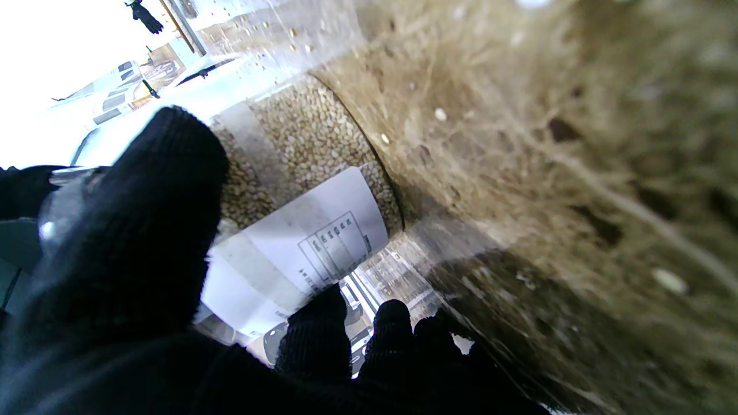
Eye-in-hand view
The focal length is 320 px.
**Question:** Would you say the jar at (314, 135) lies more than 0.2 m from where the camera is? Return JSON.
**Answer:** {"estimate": false}

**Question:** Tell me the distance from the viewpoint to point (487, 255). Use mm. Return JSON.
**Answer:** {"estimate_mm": 80}

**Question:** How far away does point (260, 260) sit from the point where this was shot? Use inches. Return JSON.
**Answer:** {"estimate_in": 3.6}

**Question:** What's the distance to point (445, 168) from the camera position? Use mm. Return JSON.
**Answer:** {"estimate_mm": 74}

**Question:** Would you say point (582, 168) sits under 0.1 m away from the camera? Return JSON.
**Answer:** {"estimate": true}

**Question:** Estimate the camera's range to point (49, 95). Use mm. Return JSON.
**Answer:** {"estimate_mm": 3098}

